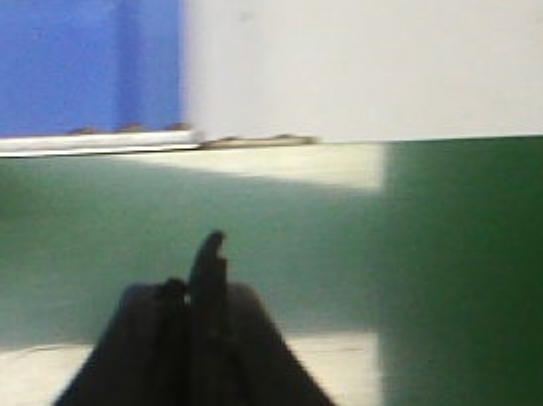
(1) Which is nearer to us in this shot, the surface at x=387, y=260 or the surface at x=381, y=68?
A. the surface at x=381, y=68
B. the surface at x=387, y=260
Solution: B. the surface at x=387, y=260
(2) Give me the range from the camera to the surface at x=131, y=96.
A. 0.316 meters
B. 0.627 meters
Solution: A. 0.316 meters
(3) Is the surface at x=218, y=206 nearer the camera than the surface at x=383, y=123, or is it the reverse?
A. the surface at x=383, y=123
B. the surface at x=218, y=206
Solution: B. the surface at x=218, y=206
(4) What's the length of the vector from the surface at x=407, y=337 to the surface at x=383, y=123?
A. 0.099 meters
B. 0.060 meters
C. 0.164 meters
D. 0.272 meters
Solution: A. 0.099 meters
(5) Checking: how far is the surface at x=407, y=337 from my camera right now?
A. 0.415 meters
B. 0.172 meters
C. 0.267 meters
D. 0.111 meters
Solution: C. 0.267 meters
